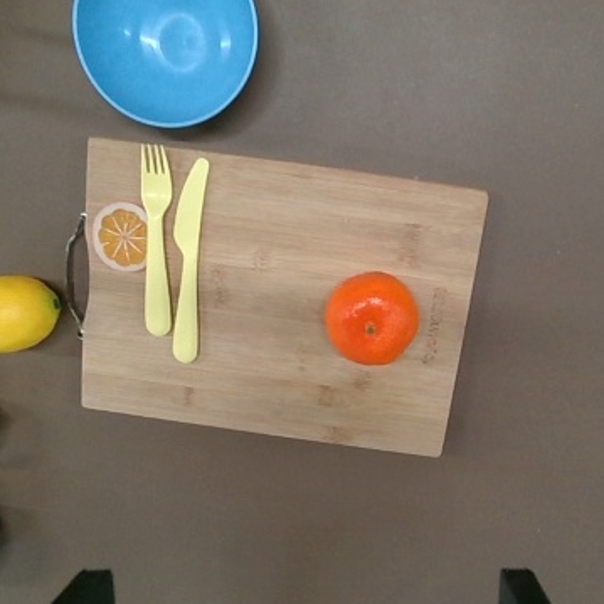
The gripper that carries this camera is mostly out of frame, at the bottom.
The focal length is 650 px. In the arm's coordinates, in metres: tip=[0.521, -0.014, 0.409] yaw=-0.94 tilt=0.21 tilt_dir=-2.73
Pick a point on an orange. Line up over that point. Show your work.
Orange: at (372, 313)
Spot straight below the gripper: (359, 277)
Error right in the picture ≈ 0.011 m
Error up in the picture ≈ -0.024 m
Picture right, in the arm's axes = (cos(yaw), sin(yaw)) = (cos(-0.94), sin(-0.94)) = (0.590, -0.808)
Picture up, in the arm's axes = (-sin(yaw), cos(yaw)) = (0.808, 0.590)
Move = error right · picture right + error up · picture up = 0.011 · (0.590, -0.808) + (-0.024) · (0.808, 0.590) = (-0.013, -0.023) m
Goal = tip + move = (0.521, -0.014) + (-0.013, -0.023) = (0.508, -0.037) m
Distance to move = √((-0.013)² + (-0.023)²) = 0.026 m
Lined up before moving (within 0.02 m)? 0.026 ≥ 0.02, so no
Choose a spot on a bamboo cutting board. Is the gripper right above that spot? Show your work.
Bamboo cutting board: at (290, 229)
Spot straight below the gripper: (359, 277)
Error right in the picture ≈ -0.058 m
Error up in the picture ≈ 0.034 m
Picture right, in the arm's axes = (cos(yaw), sin(yaw)) = (cos(-0.94), sin(-0.94)) = (0.590, -0.808)
Picture up, in the arm's axes = (-sin(yaw), cos(yaw)) = (0.808, 0.590)
Move = error right · picture right + error up · picture up = -0.058 · (0.590, -0.808) + 0.034 · (0.808, 0.590) = (-0.007, 0.067) m
Goal = tip + move = (0.521, -0.014) + (-0.007, 0.067) = (0.514, 0.053) m
Distance to move = √((-0.007)² + 0.067²) = 0.067 m
Lined up (within 0.02 m)? 0.067 ≥ 0.02, so no
